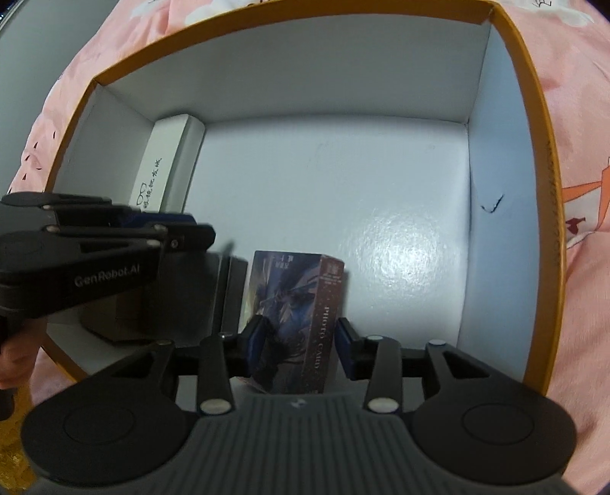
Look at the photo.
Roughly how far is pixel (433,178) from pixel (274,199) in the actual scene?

11.2cm.

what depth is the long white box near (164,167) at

20.5cm.

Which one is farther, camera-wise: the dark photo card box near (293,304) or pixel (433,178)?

Pixel (433,178).

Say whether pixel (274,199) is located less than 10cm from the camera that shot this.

No.

